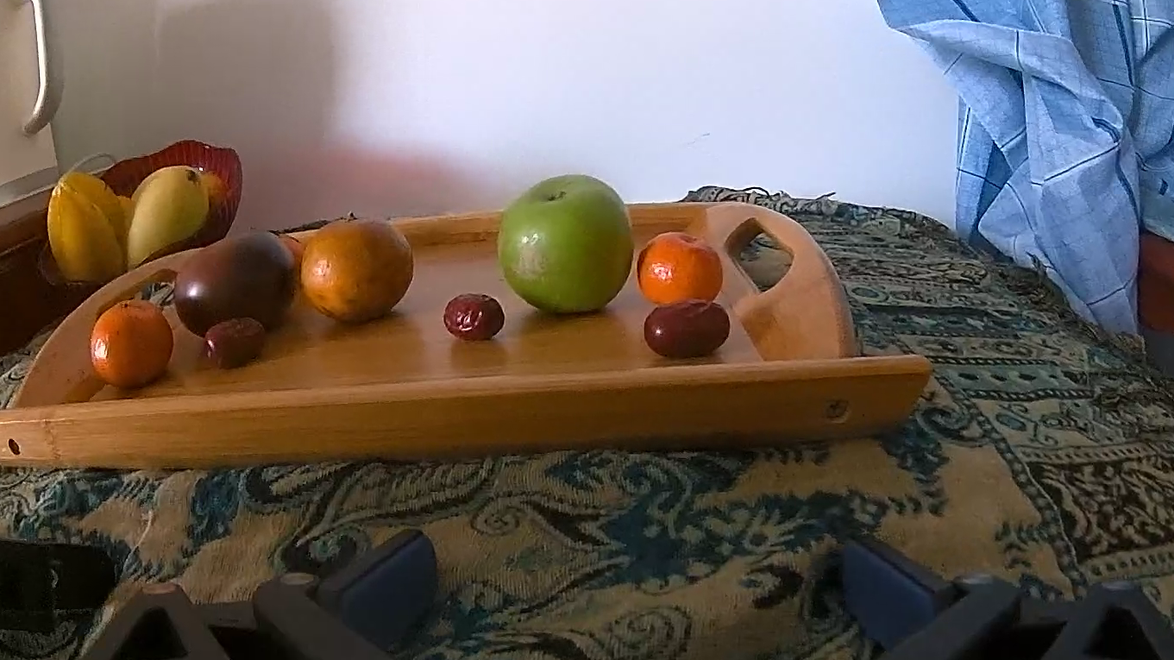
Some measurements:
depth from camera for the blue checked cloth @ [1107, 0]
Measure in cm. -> 47.2 cm
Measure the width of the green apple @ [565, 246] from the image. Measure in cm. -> 5.7 cm
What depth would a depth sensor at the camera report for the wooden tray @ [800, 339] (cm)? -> 22.3 cm
